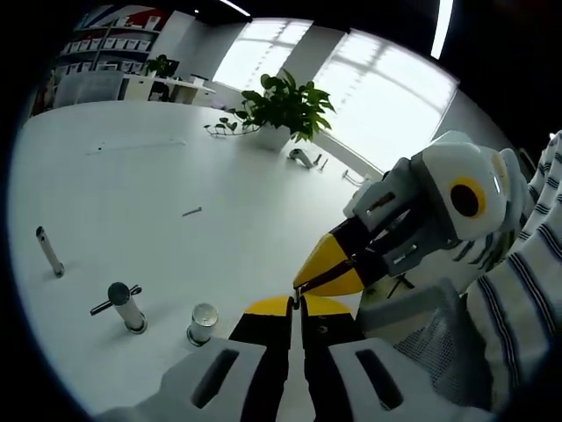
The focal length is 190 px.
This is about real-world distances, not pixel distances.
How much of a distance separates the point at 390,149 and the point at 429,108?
844 millimetres

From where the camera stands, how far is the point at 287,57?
2174mm

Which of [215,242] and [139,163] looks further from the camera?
[139,163]

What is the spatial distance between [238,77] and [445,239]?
12.783ft

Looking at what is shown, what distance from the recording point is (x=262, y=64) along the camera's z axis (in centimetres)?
247.2

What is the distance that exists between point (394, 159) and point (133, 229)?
2.46m

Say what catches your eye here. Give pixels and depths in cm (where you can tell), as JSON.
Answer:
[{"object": "white table", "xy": [105, 193]}, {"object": "potted plant", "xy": [282, 105], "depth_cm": 64.5}, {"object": "fitted cotter pin", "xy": [101, 307]}, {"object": "loose cotter pin", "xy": [191, 212], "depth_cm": 26.6}]

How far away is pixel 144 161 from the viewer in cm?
28.6

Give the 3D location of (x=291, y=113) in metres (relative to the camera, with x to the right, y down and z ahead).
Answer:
(-0.003, -0.397, 0.660)

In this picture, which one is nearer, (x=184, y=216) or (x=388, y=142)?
(x=184, y=216)

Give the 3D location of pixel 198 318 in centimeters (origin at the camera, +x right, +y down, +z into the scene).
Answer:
(-6.6, 7.3, 10.3)

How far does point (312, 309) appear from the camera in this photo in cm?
8.6

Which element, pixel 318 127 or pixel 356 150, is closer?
pixel 318 127

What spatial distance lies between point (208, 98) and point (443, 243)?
3.49 m

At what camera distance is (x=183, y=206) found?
0.872 feet

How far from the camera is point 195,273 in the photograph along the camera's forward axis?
192mm

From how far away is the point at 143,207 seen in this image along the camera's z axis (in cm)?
21.1

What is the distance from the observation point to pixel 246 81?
2700mm
